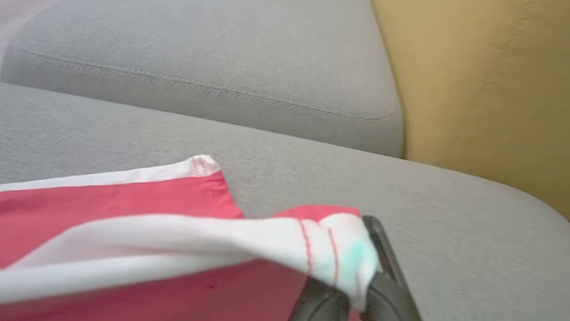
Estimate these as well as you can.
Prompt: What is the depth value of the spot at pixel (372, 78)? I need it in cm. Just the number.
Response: 57.6

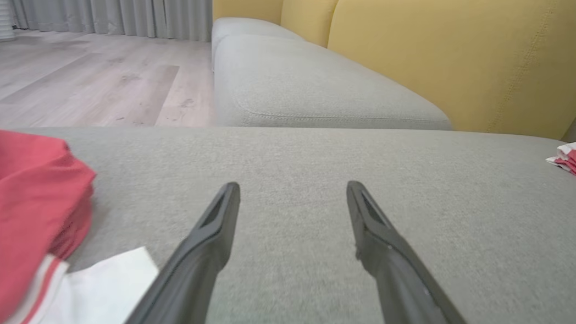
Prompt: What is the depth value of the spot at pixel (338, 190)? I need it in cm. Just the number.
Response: 23.3

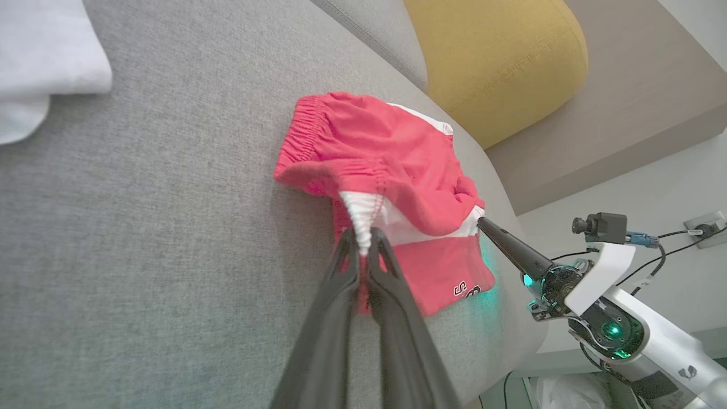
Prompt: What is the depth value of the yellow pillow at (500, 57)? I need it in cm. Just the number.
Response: 65.9

